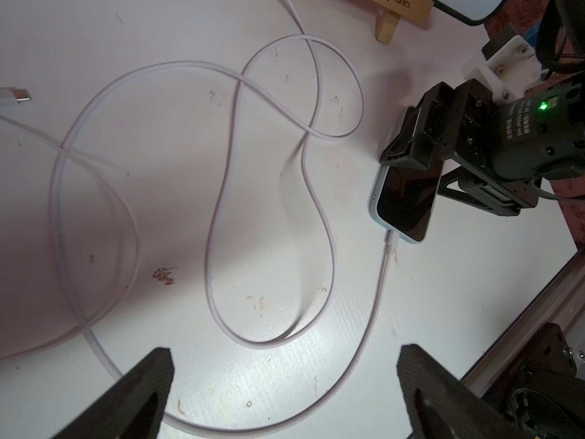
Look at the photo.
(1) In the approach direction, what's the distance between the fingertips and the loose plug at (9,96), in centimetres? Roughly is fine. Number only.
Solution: 13
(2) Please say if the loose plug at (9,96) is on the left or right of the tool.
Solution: left
